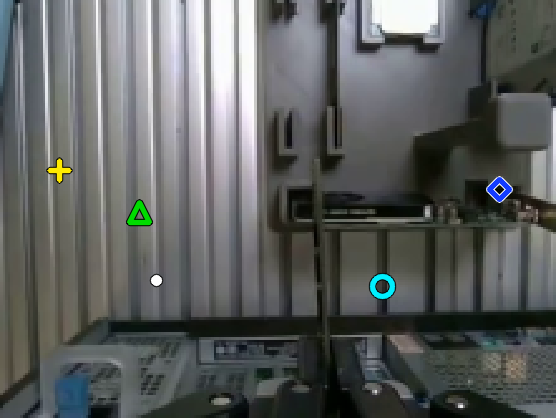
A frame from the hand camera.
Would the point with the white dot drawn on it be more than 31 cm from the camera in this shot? yes
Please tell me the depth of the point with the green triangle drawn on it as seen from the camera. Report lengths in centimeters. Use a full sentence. Measured from the camera, the point with the green triangle drawn on it is 38.6 cm away.
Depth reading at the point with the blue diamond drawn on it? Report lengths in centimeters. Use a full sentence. From the look of it, the point with the blue diamond drawn on it is 34.9 cm from the camera.
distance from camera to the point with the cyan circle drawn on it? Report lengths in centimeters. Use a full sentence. Seen from the camera, the point with the cyan circle drawn on it lies at a depth of 39.8 cm.
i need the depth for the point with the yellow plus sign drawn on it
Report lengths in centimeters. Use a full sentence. Seen from the camera, the point with the yellow plus sign drawn on it lies at a depth of 38.1 cm.
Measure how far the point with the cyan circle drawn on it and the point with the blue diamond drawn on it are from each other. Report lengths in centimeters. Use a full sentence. The real-world distance between the point with the cyan circle drawn on it and the point with the blue diamond drawn on it is approximately 11.9 cm.
